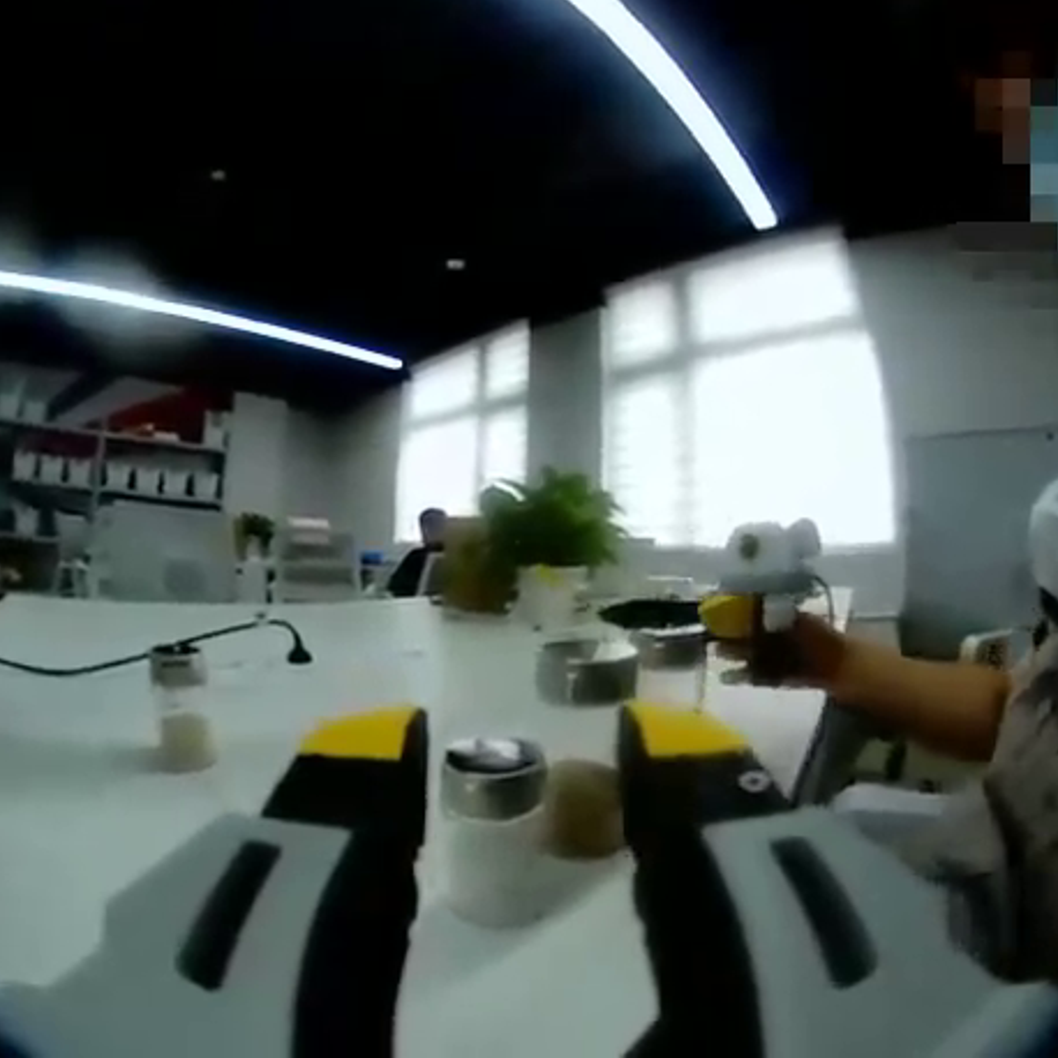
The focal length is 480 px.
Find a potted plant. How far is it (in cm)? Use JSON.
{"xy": [550, 527], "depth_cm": 115.5}
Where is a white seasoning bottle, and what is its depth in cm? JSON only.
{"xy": [176, 666], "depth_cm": 25.7}
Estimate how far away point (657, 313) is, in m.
2.88
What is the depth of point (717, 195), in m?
2.34
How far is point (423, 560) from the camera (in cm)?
279.3
